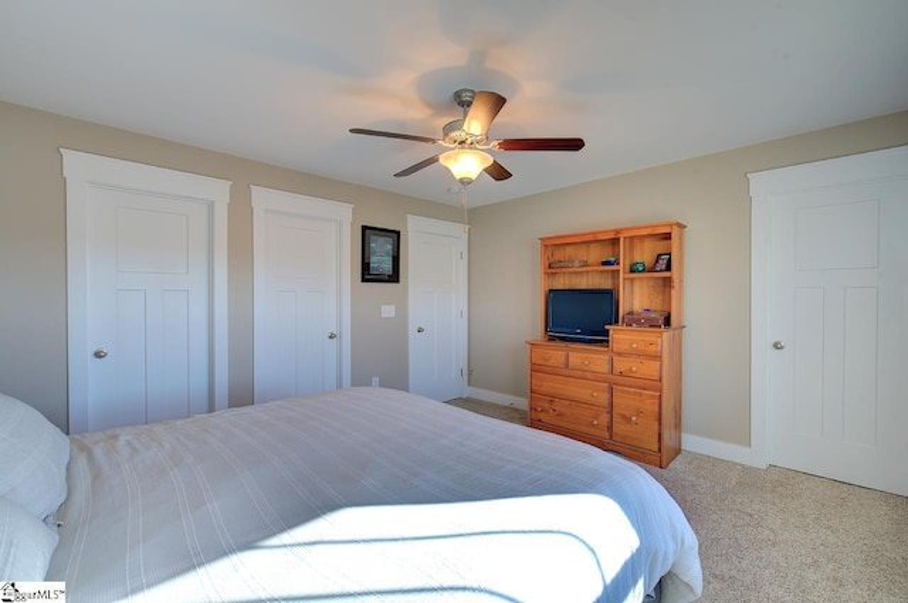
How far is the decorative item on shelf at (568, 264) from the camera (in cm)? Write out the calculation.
Opposite edges: (548, 264), (587, 263)
Actual size ~ 39.7 cm
Apparent size = sqrt((587 - 548)**2 + (264 - 263)**2) = 39 px
Focal length ~ 380 px
Distance = focal length * actual size / apparent size = 380 * 39.7 / 39 = 386.8 cm
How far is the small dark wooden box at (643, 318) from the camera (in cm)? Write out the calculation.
Opposite edges: (623, 318), (669, 319)
Actual size ~ 39.0 cm
Apparent size = sqrt((669 - 623)**2 + (319 - 318)**2) = 46 px
Distance = focal length * actual size / apparent size = 380 * 39.0 / 46 = 322.2 cm
